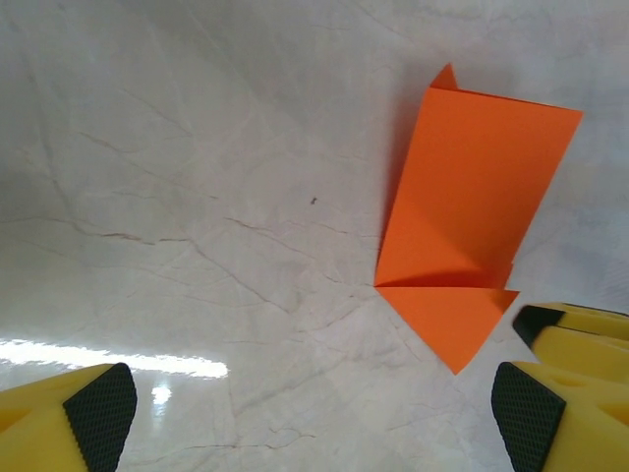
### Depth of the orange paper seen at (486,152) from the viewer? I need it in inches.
8 inches

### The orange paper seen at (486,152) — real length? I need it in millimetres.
141 millimetres

